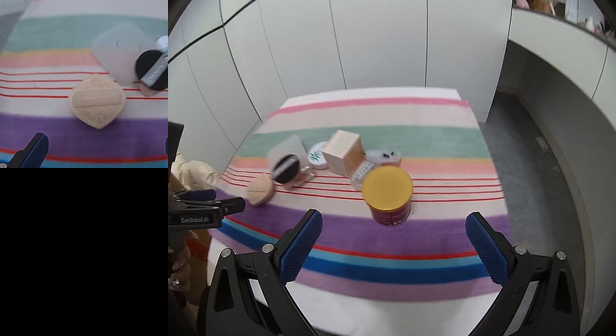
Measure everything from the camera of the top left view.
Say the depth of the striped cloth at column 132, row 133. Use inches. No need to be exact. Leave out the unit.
7

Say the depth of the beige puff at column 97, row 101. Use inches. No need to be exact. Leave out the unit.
7

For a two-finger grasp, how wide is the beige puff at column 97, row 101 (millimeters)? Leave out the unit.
63

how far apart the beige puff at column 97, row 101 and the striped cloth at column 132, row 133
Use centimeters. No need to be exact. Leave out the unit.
6

